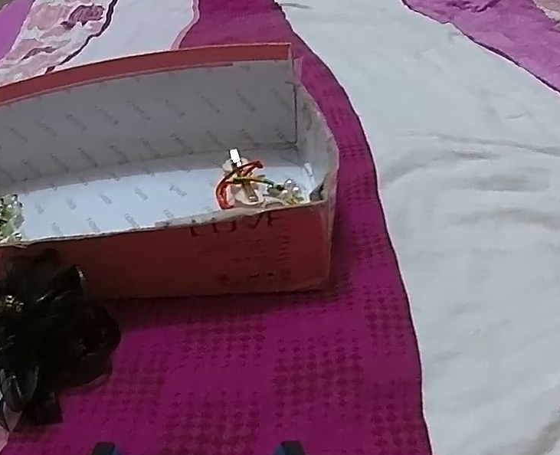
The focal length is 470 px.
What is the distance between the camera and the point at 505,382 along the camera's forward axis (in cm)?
17.8

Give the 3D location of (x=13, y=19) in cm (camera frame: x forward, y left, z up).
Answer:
(107.0, 68.5, 62.6)

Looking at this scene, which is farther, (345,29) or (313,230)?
(345,29)

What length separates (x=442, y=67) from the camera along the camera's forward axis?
52.6cm

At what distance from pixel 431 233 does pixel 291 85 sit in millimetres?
145

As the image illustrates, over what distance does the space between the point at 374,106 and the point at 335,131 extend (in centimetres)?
6.9

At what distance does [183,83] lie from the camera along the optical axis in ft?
1.07

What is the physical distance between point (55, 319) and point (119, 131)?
206 millimetres

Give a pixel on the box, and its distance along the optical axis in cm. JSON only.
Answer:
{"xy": [247, 256], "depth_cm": 21.9}

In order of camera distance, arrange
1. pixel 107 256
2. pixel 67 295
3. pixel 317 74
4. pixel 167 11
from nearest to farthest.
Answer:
pixel 67 295 < pixel 107 256 < pixel 317 74 < pixel 167 11

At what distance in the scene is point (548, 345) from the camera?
7.53 inches

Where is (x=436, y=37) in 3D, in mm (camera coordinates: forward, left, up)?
(659, -246, 299)

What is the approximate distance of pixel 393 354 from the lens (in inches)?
7.62

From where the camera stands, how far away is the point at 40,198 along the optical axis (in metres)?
0.33

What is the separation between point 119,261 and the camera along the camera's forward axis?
21.3 cm

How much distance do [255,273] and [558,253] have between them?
0.18m

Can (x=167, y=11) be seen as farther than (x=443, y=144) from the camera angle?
Yes

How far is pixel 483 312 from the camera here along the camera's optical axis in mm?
210
